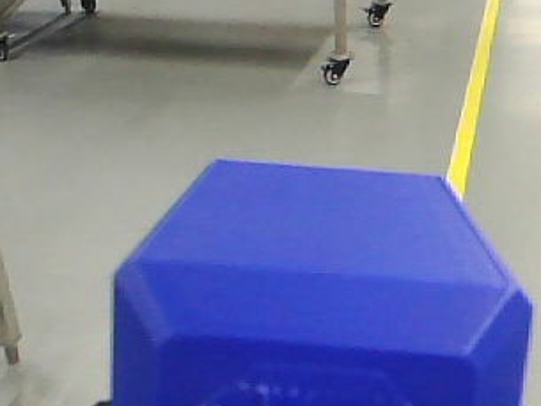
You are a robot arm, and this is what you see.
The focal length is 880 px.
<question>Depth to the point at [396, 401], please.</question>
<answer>About 0.09m.</answer>
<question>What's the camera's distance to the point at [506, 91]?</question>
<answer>About 3.08m.</answer>
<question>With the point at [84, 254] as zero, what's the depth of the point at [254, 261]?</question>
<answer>About -2.12m.</answer>
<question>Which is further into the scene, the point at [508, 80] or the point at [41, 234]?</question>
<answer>The point at [508, 80].</answer>
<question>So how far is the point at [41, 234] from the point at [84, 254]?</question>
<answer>About 0.17m.</answer>
